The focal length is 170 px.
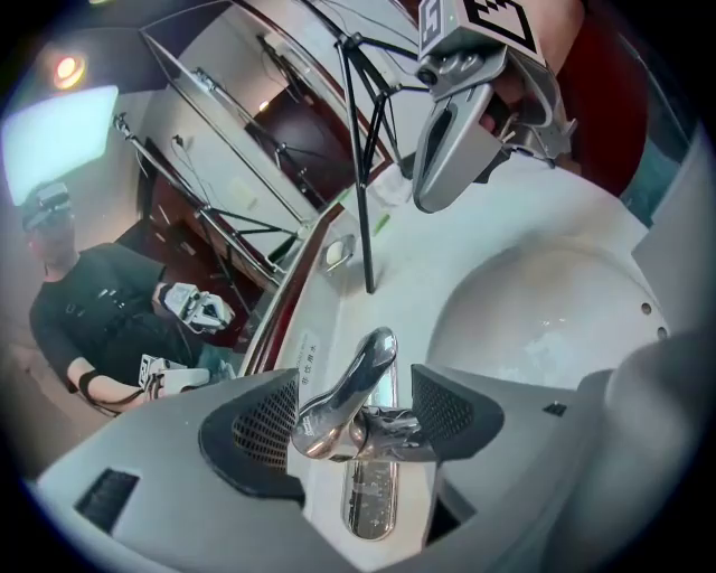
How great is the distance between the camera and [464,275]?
0.228 m

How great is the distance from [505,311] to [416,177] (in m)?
0.183

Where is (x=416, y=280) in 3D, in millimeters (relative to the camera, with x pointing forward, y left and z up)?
(282, -107, 6)

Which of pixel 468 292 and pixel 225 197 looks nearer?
pixel 468 292

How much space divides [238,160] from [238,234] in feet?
1.256

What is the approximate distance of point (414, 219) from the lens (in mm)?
407

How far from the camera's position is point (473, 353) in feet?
0.529

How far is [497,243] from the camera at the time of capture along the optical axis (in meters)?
0.221

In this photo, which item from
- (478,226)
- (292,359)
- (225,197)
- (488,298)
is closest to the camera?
(488,298)

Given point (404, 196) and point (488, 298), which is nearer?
point (488, 298)

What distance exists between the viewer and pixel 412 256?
0.325 meters

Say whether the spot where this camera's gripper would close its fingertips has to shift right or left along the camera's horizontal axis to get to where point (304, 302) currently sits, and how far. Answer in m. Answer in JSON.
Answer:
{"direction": "left", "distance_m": 0.094}

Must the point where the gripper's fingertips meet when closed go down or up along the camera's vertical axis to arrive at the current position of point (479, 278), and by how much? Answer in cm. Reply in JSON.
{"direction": "up", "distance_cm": 6.2}

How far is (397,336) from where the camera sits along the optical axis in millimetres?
237

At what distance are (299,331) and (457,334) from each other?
0.732 feet

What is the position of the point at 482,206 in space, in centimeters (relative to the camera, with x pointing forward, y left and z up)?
(28.8, -27.1, 16.4)

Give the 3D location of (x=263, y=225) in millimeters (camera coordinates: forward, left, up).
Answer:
(627, 377, 242)

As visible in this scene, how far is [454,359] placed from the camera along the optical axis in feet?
0.559

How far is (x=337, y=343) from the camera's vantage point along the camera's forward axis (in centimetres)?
29.9

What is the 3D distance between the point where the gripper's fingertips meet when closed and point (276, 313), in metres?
0.173

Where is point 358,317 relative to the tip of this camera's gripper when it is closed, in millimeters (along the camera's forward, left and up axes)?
(201, 1, -9)

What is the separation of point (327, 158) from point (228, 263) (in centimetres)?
58.2

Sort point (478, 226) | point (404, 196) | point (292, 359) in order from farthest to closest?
point (404, 196) > point (478, 226) > point (292, 359)

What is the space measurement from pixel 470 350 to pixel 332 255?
27.8 centimetres

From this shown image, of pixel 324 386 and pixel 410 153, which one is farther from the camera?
pixel 410 153

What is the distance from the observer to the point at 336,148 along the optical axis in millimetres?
578

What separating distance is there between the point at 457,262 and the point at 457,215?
0.465 ft
